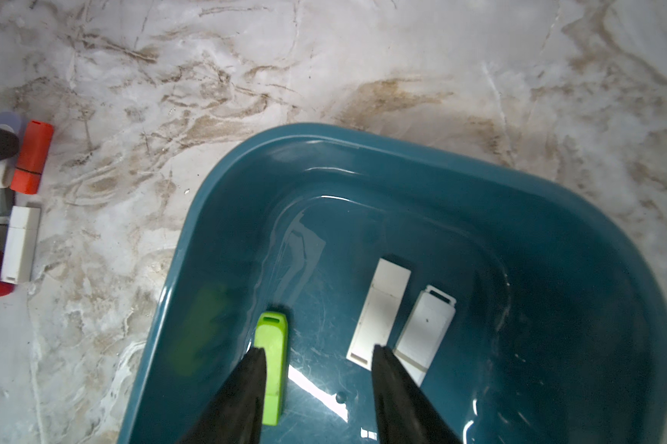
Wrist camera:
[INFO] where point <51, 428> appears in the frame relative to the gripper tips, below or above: Below.
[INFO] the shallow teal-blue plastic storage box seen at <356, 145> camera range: 9.4 centimetres.
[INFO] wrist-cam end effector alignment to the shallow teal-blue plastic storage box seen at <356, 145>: Right by 1.2 centimetres, then up by 6.7 centimetres.
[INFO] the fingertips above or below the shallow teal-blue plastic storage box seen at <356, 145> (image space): Below.
